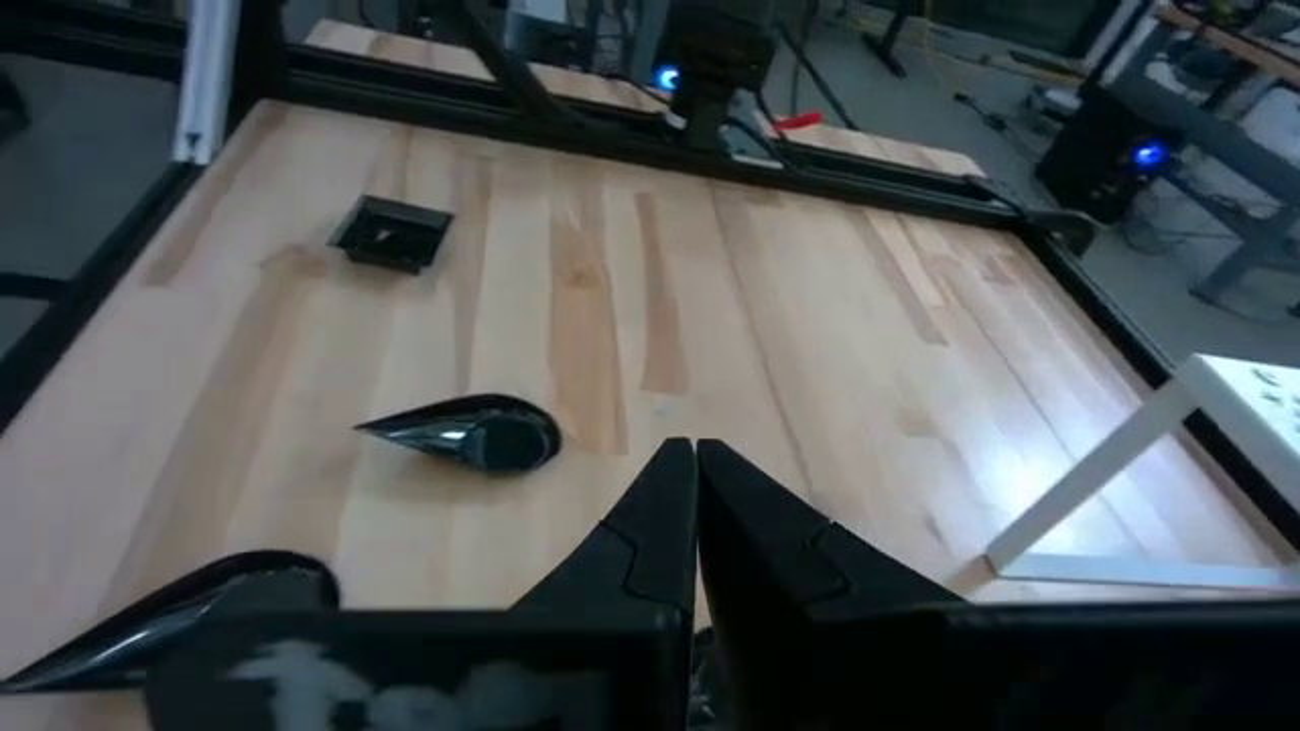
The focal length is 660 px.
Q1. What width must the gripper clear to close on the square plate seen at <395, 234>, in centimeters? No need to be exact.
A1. 6

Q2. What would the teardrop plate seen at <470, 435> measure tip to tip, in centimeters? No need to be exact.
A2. 9

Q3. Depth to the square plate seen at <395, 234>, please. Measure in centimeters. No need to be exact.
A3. 42

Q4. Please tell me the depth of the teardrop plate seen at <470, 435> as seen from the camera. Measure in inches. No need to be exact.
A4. 12

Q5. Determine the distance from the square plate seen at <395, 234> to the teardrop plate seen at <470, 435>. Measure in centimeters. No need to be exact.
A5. 17

